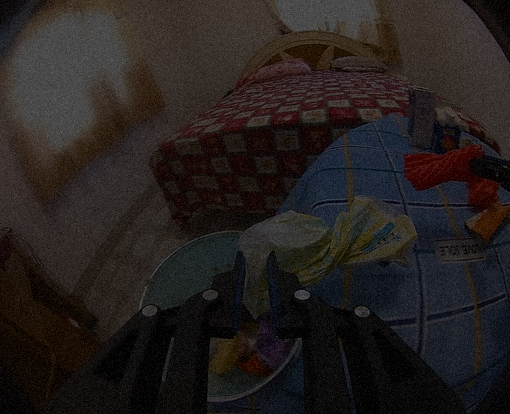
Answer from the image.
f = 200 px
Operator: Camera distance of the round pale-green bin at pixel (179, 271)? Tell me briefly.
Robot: I'd estimate 28.0 cm.
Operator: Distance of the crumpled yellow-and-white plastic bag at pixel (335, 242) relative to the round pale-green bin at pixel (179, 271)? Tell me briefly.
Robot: I'd say 24.5 cm.
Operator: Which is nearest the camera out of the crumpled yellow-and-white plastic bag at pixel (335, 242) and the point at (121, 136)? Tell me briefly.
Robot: The closer one is the crumpled yellow-and-white plastic bag at pixel (335, 242).
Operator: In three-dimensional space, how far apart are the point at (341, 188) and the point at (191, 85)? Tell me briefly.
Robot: Close to 266.4 cm.
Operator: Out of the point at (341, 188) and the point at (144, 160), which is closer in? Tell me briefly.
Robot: That's the point at (341, 188).
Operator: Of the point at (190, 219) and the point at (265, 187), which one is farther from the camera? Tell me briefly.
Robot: The point at (190, 219) is the more distant one.
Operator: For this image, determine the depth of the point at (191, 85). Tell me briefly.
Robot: Roughly 213.7 cm from the viewpoint.
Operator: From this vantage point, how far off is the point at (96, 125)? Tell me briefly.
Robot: 105.6 cm from the camera.
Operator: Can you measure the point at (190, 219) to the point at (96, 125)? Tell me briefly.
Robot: About 110.4 cm apart.
